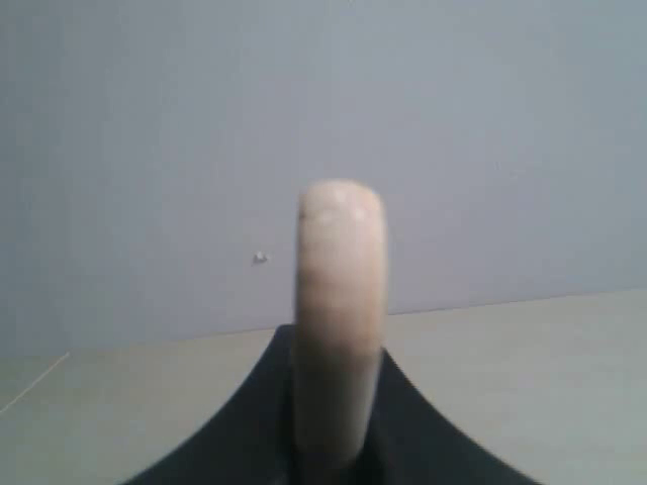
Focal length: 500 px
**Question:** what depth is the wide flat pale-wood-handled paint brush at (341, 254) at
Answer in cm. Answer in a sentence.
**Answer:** Along the camera's viewing axis, the wide flat pale-wood-handled paint brush at (341, 254) is 6.8 centimeters out.

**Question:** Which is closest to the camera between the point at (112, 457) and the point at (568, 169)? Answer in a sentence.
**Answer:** Looking at the point at (112, 457) and the point at (568, 169), the camera sits closer to the point at (568, 169).

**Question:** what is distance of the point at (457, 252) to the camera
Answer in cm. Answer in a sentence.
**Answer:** Along the camera's viewing axis, the point at (457, 252) is 62.7 centimeters out.

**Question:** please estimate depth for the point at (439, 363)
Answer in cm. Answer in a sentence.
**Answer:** The distance between the camera and the point at (439, 363) comes out to 57.9 centimeters.

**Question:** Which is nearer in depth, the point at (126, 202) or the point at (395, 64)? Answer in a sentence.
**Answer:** Of the point at (126, 202) and the point at (395, 64), the camera is closer to the point at (395, 64).

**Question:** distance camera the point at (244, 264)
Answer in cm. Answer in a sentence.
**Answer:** From the look of it, the point at (244, 264) is 74.4 centimeters from the camera.

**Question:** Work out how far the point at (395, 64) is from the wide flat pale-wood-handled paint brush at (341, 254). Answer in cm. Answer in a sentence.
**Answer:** Measured in 3D, the distance from the point at (395, 64) to the wide flat pale-wood-handled paint brush at (341, 254) is 51.6 centimeters.

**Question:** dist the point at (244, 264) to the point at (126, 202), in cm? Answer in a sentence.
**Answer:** As the crow flies, the point at (244, 264) to the point at (126, 202) is 20.2 centimeters.

